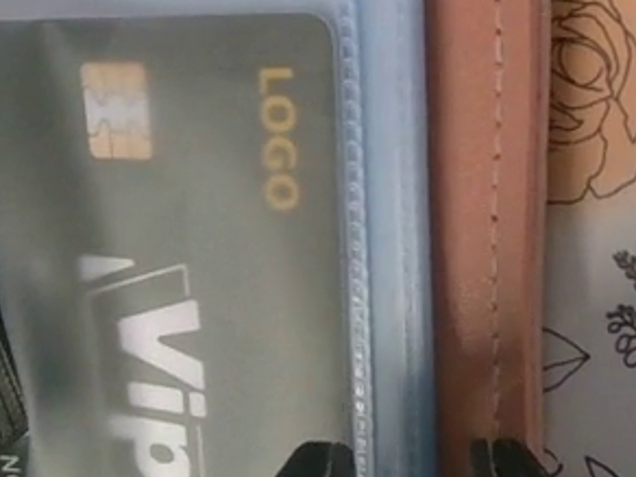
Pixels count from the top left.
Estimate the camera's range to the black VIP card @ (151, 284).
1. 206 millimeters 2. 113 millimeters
2
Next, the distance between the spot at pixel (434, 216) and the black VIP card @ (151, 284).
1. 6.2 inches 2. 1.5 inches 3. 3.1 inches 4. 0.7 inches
2
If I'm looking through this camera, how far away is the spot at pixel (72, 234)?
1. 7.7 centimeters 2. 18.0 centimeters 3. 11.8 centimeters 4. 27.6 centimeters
3
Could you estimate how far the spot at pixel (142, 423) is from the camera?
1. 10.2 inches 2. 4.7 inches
2
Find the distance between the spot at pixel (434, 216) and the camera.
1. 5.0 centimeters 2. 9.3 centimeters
2
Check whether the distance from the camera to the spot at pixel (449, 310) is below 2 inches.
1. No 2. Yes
1
